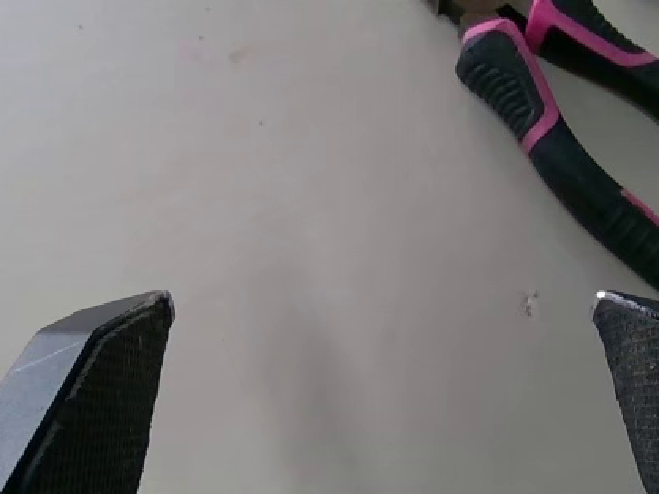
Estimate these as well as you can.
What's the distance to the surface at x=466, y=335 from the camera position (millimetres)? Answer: It's 166 millimetres away.
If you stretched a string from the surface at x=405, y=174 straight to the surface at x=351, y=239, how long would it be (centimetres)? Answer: Approximately 2.7 centimetres.
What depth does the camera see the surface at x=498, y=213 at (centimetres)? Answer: Its depth is about 18.0 centimetres.
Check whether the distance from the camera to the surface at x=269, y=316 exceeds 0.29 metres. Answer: no
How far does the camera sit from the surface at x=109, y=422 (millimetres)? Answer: Close to 74 millimetres.
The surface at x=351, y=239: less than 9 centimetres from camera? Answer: no
